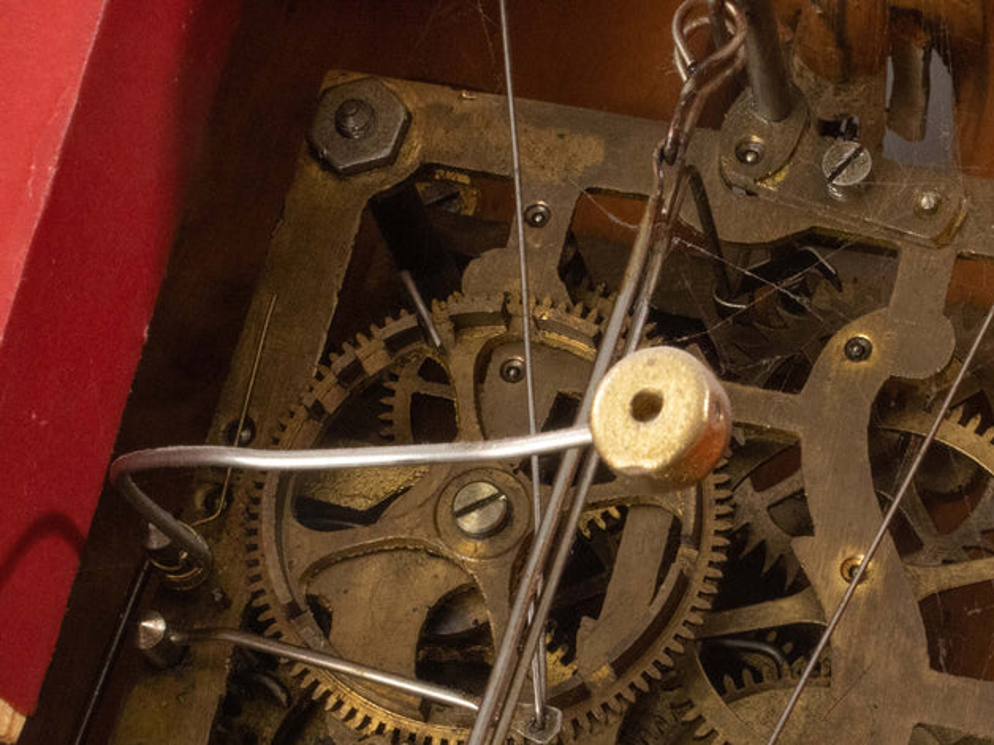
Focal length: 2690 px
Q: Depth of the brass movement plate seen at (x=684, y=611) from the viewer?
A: It's roughly 25 cm from the lens.
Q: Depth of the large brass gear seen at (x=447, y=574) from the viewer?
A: It's roughly 26 cm from the lens.
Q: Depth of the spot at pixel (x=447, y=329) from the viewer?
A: It's roughly 26 cm from the lens.
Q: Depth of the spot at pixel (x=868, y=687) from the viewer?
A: It's roughly 25 cm from the lens.
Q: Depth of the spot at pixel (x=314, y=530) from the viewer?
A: It's roughly 26 cm from the lens.
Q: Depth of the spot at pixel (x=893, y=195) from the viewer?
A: It's roughly 26 cm from the lens.
